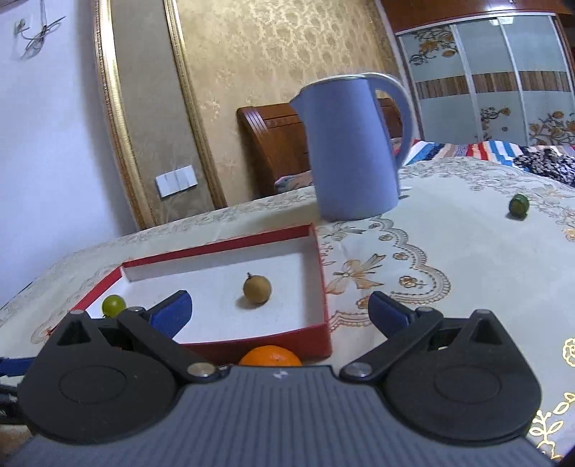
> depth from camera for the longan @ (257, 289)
approx. 25.9 cm
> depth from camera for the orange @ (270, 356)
approx. 15.2 cm
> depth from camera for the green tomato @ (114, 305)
approx. 27.9 cm
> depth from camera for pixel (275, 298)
approx. 26.9 cm
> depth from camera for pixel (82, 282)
approx. 45.4 cm
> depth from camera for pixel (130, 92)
approx. 89.6 cm
